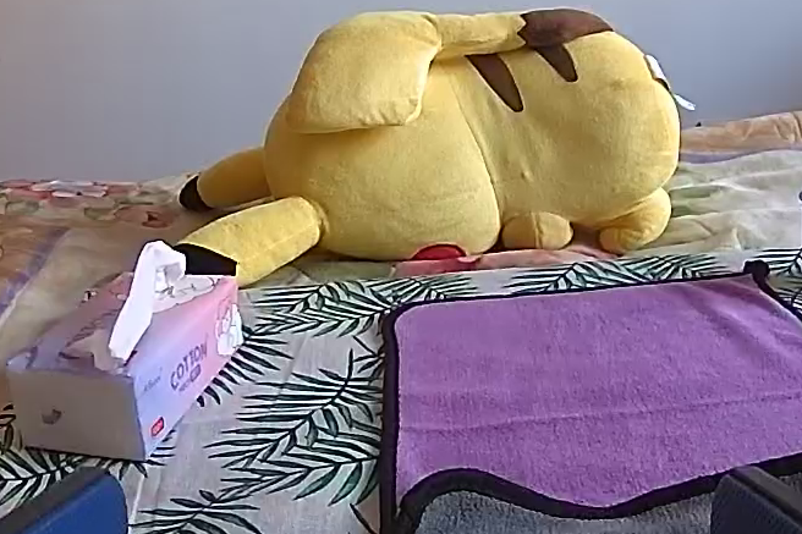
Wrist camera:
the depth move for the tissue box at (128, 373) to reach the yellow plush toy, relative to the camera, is farther
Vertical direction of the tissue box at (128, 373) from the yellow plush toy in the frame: down
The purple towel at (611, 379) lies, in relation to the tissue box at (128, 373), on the right side of it in the image.
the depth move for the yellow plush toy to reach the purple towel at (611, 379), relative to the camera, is closer
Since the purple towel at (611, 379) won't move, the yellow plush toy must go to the right in the image to meet it.
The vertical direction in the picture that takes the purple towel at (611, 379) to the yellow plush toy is up.
